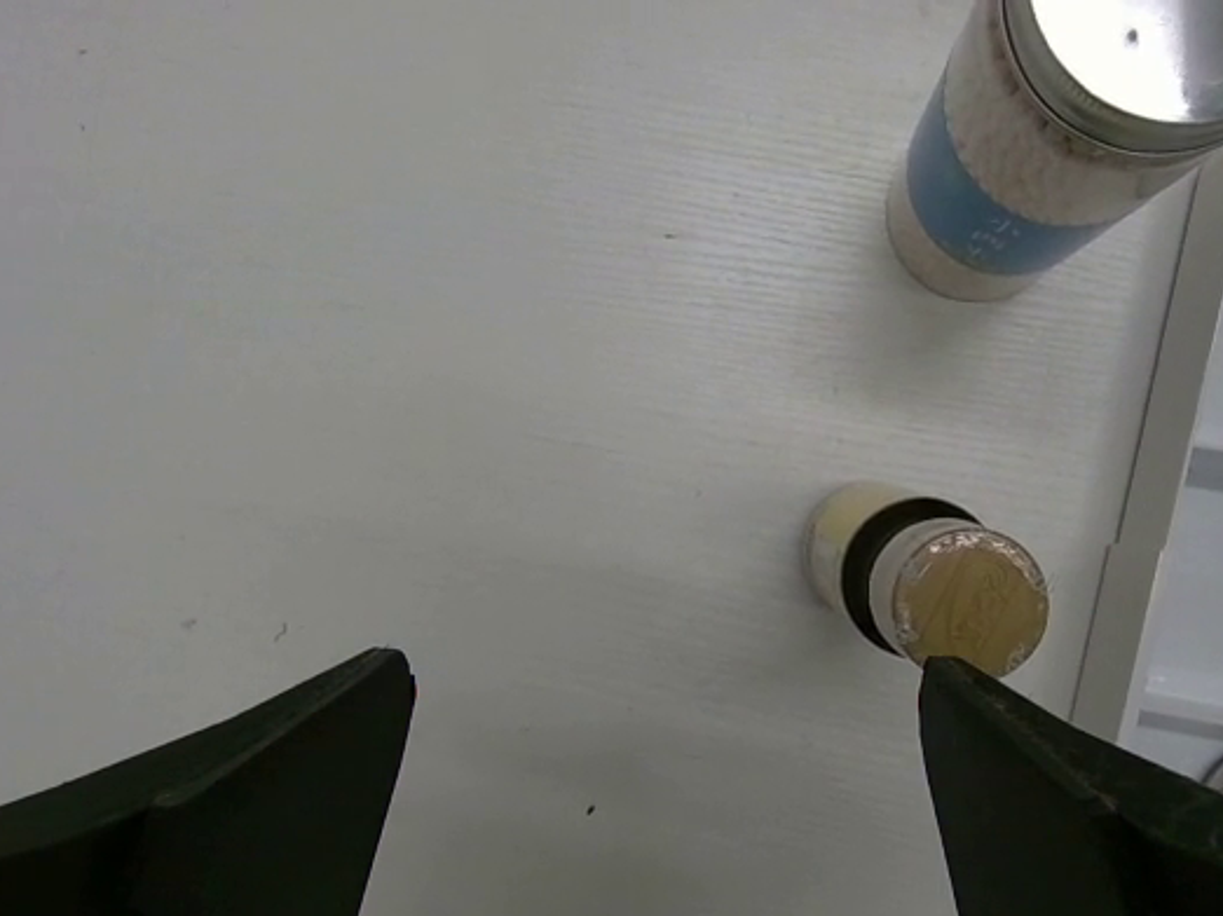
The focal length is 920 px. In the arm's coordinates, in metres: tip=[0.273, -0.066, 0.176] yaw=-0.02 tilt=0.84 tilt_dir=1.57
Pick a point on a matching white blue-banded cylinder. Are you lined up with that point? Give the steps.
Matching white blue-banded cylinder: pixel (1085, 118)
Going straight down, the gripper lands at: (691, 597)
Offset right in the picture: about 0.074 m
Offset up in the picture: about 0.098 m
Picture right, in the arm's axes = (cos(yaw), sin(yaw)) = (cos(-0.02), sin(-0.02)) = (1.000, -0.020)
Picture up, in the arm's axes = (-sin(yaw), cos(yaw)) = (0.020, 1.000)
Move = offset right * picture right + offset up * picture up = 0.074 * (1.000, -0.020) + 0.098 * (0.020, 1.000) = (0.076, 0.097) m
Goal = tip + move = (0.273, -0.066) + (0.076, 0.097) = (0.349, 0.031) m
Length of the move = sqrt(0.076^2 + 0.097^2) = 0.123 m
Lined up (within 0.02 m)? 0.123 >= 0.02, so no
